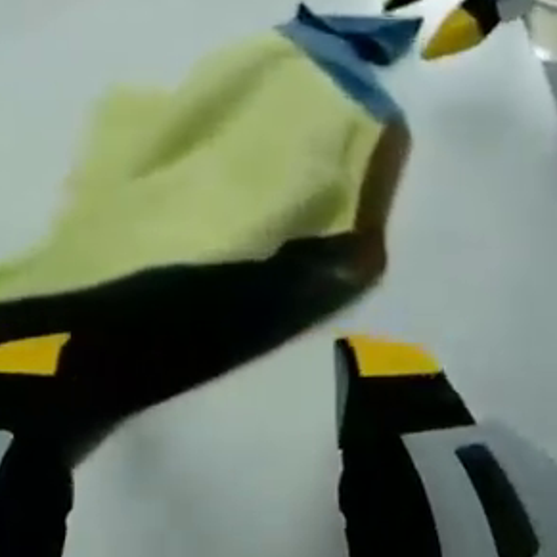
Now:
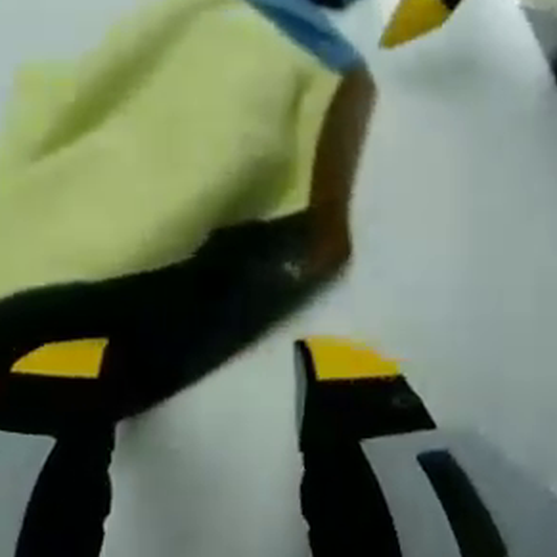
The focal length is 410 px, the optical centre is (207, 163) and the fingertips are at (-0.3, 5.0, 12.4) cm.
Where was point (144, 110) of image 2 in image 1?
[229, 140]
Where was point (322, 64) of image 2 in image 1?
[369, 114]
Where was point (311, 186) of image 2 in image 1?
[356, 213]
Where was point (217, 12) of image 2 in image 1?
[282, 63]
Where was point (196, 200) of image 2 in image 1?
[269, 218]
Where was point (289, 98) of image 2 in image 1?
[342, 141]
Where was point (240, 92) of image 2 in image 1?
[302, 133]
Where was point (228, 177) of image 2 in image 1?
[294, 202]
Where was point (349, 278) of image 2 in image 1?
[383, 286]
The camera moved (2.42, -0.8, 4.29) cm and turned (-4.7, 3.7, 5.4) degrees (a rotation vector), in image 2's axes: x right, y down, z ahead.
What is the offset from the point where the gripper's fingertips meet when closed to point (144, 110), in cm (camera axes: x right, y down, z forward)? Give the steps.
Same point in image 1: (229, 140)
Lens distortion: small
With the camera's turn undone = (229, 140) rotated by (4.7, -3.7, -5.4) degrees = (199, 105)
Disparity in x = 199 - 144 = 55 px
Pixels from centre = 199 - 207 = -8 px
Depth = (focal length · move right - pixels from centre · move ahead) / disparity = (410 · 2.42 - (-8) · 4.29) / 55 = (992.2 - (-34.32)) / 55 = 1026.52 / 55 = 18.7 cm
Right of the camera = (x - centre x) · depth / focal length = (144 - 207) · 18.7 / 410 = -2.9 cm
Down from the camera = (y - centre y) · depth / focal length = (110 - 163) · 18.7 / 410 = -2.4 cm
Offset = (right, down, depth) - fingertips = (-2.9, -2.4, 18.7) - (-0.3, 5.0, 12.4) = (-2.6, -7.4, 6.3) cm
Would closing now pinch that exact spot? no
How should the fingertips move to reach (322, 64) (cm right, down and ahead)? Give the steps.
Same point in image 1: (369, 114)
Lens distortion: too large to triangulate
Estimated depth ≈ 22.4 cm
Right of the camera ≈ 6.6 cm
Down from the camera ≈ -5.7 cm
Offset = (right, down, depth) - fingertips = (6.6, -5.7, 22.4) - (-0.3, 5.0, 12.4) = (6.9, -10.7, 10.0) cm
Would closing now pinch that exact spot? no
